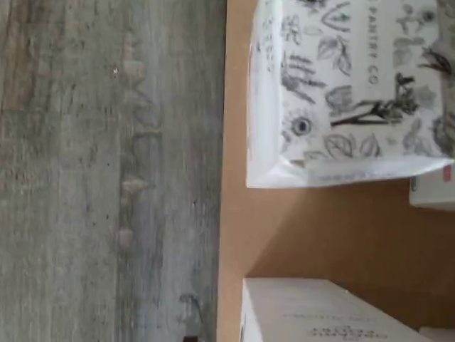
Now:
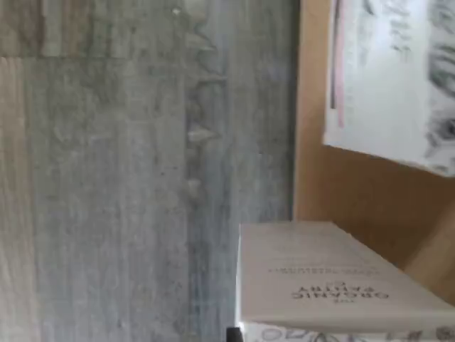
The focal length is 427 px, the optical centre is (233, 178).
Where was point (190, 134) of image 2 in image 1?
[124, 183]
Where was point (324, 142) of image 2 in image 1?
[247, 185]
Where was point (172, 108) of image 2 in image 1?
[107, 158]
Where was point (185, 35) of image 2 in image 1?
[122, 91]
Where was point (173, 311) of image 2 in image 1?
out of view
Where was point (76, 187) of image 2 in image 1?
[2, 237]
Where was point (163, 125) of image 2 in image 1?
[97, 174]
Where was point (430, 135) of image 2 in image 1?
[284, 131]
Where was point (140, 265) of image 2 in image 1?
[64, 321]
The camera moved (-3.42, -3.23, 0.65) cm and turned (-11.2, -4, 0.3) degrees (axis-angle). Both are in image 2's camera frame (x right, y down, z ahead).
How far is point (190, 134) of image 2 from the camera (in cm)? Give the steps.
Match in image 1: (124, 183)
Lens distortion: small
Without the rotation = (124, 183) rotated by (11.2, 4, -0.3) degrees = (154, 100)
Parallax in x = 154 - 190 = -36 px
Pixels from centre = 154 - 233 = -79 px
Depth = (focal length * move right - pixels from centre * move ahead) / parallax = (427 * (-3.42) - (-79) * 0.65) / (-36) = (-1460.34 - (-51.35)) / (-36) = -1408.99 / (-36) = 39.1 cm
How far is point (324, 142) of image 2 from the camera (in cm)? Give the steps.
Match in image 1: (247, 185)
Lens distortion: small
Without the rotation = (247, 185) rotated by (11.2, 4, -0.3) degrees = (277, 100)
Parallax in x = 277 - 324 = -47 px
Pixels from centre = 277 - 233 = 44 px
Depth = (focal length * move right - pixels from centre * move ahead) / parallax = (427 * (-3.42) - 44 * 0.65) / (-47) = (-1460.34 - 28.6) / (-47) = -1488.94 / (-47) = 31.7 cm
